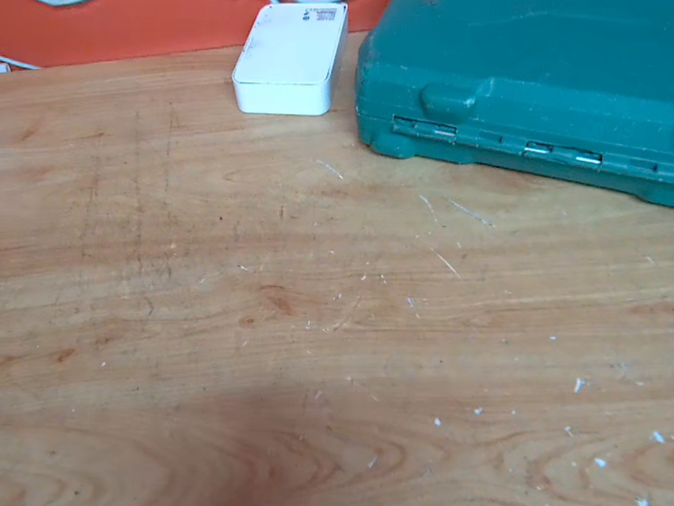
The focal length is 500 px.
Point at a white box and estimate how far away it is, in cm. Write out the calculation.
Location: (284, 74)
Endpoints: (240, 56), (336, 59)
Size in the image = sqrt((336 - 240)**2 + (59 - 56)**2) = 96 px
True size ~ 7.1 cm
Depth = focal length * true size / size in the image = 500 * 7.1 / 96 = 37.0 cm
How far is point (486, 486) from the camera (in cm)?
19.9
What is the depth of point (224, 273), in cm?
27.8
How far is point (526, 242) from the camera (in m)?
0.263
